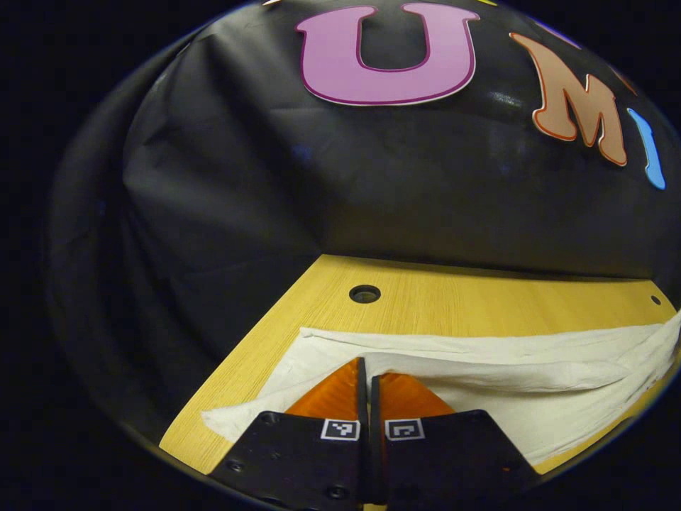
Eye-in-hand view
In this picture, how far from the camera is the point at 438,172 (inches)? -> 12.3 in
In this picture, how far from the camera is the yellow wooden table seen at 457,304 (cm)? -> 31.8 cm
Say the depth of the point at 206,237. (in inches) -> 17.1 in
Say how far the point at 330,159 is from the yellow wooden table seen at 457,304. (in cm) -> 34.6 cm
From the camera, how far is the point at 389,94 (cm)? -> 25.4 cm
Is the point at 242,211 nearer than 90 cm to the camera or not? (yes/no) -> yes
